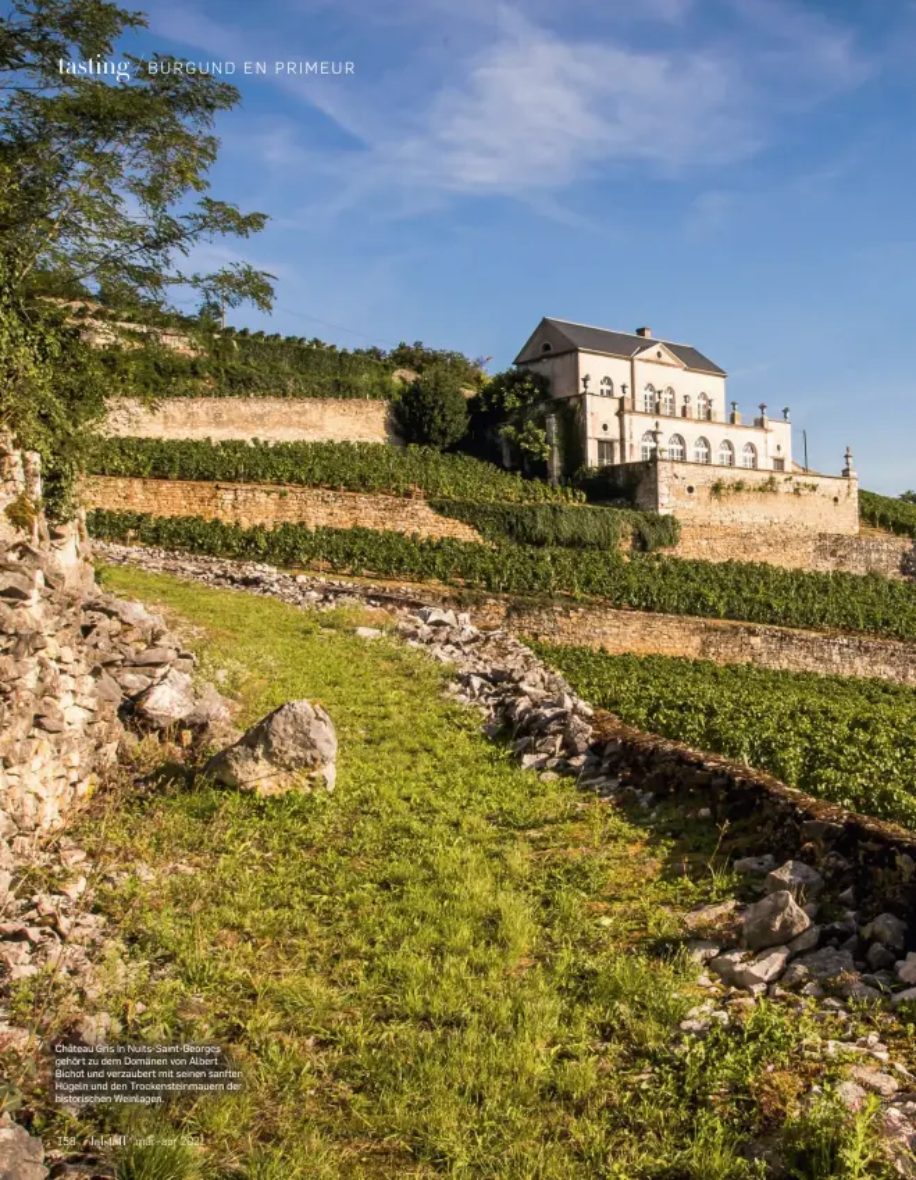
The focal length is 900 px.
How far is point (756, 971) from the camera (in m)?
5.559
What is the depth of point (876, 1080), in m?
4.473
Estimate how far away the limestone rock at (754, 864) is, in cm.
703.1
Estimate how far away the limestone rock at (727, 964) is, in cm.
568.0
